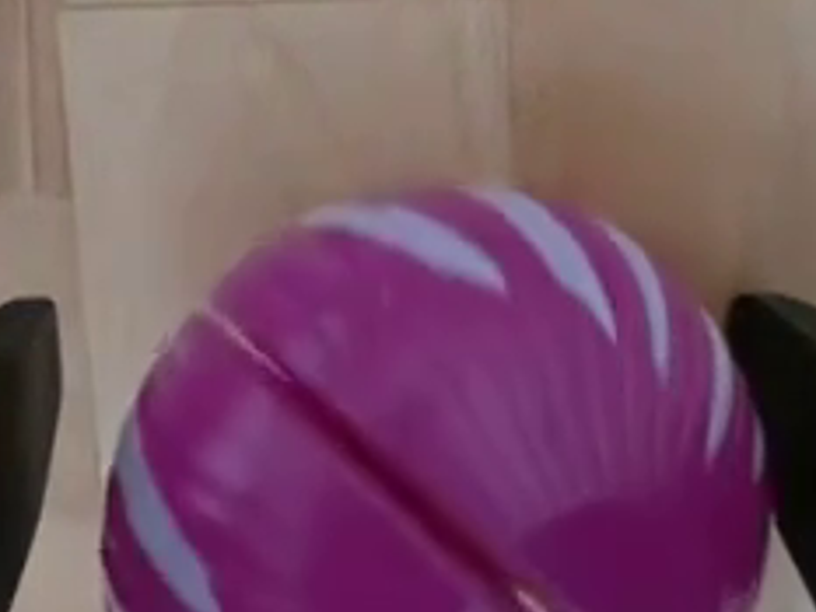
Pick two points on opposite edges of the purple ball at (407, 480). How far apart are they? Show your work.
Physical size ≈ 5.0 cm
Opposite edges: (110, 480), (765, 480)
Apparent size = 765 - 110 = 655 px
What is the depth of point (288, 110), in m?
0.12
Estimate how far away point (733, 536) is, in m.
0.08
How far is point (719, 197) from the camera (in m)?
0.11
